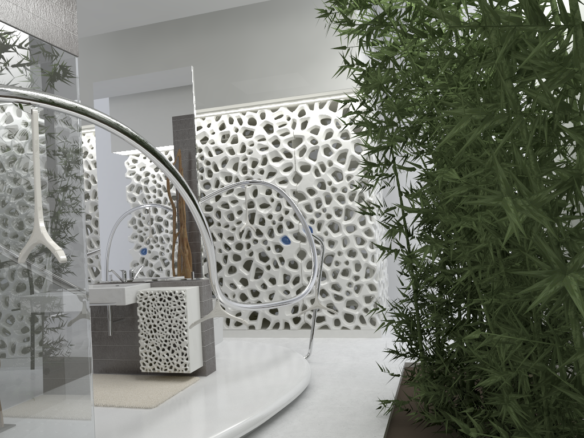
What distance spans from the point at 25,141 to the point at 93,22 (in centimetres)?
388

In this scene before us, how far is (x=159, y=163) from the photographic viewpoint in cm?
236

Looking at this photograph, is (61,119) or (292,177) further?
(292,177)

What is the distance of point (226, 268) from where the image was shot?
7.06 m

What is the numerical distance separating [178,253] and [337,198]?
2.84 metres

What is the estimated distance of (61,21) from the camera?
3.02 m

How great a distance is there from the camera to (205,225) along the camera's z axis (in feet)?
9.35

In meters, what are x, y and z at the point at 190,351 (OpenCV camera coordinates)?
(-0.86, 1.13, 4.32)

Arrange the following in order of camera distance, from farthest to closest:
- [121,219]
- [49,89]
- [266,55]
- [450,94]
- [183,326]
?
[266,55], [121,219], [183,326], [49,89], [450,94]

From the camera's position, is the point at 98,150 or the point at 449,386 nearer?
the point at 449,386

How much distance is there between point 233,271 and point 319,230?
1.51 metres

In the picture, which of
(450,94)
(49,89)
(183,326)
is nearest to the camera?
(450,94)

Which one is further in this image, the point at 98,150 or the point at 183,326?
the point at 98,150

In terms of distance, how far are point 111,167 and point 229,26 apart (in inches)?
110

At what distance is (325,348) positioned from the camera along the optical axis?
19.7 feet

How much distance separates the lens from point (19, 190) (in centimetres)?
264

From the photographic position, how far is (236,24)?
6.61 metres

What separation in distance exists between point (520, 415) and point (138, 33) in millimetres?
6953

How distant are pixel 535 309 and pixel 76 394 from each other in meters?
2.55

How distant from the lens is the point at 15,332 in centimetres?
256

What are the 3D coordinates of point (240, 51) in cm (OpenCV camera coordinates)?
(-67, -218, 659)

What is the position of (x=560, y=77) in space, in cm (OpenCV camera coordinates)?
(61, -32, 115)

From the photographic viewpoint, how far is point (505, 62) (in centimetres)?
134
